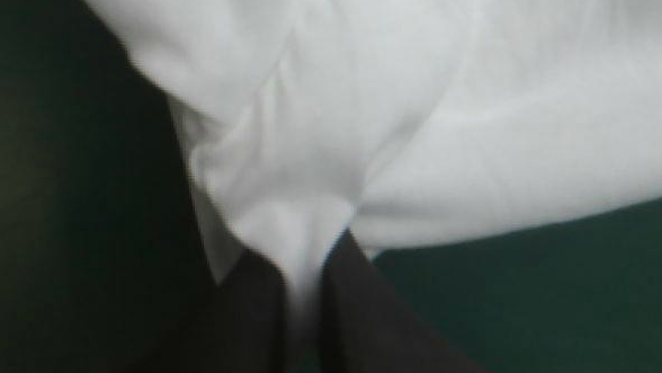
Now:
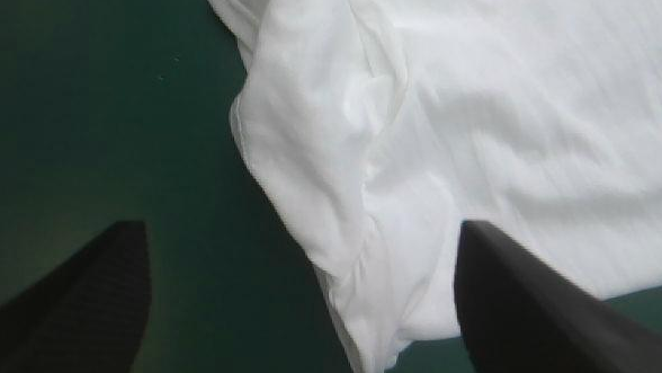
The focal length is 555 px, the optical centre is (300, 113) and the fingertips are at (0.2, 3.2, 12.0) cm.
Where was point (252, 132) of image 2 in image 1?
out of view
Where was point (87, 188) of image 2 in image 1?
out of view
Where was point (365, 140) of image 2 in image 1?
out of view
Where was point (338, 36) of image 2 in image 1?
out of view
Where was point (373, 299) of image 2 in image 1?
[305, 163]
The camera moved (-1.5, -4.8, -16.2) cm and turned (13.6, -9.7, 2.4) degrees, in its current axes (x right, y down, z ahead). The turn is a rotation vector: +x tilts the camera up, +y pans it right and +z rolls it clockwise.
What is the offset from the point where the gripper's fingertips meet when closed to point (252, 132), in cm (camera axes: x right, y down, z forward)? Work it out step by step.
In image 1: out of view, so can't triangulate
Estimated depth: about 26.6 cm
Right of the camera = (x - centre x) * depth / focal length = (252 - 300) * 26.6 / 555 = -2.3 cm
Down from the camera = (y - centre y) * depth / focal length = (132 - 113) * 26.6 / 555 = 0.9 cm
From the fingertips = (right, down, depth) - fingertips = (-2.3, 0.9, 26.6) - (0.2, 3.2, 12.0) = (-2.5, -2.3, 14.6) cm
Would closing now pinch that exact spot? no
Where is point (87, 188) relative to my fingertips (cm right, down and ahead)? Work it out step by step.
In image 1: out of view, so can't triangulate
Estimated depth: about 30.7 cm
Right of the camera = (x - centre x) * depth / focal length = (87 - 300) * 30.7 / 555 = -11.8 cm
Down from the camera = (y - centre y) * depth / focal length = (188 - 113) * 30.7 / 555 = 4.1 cm
From the fingertips = (right, down, depth) - fingertips = (-11.8, 4.1, 30.7) - (0.2, 3.2, 12.0) = (-12.0, 0.9, 18.7) cm
Would closing now pinch that exact spot? no
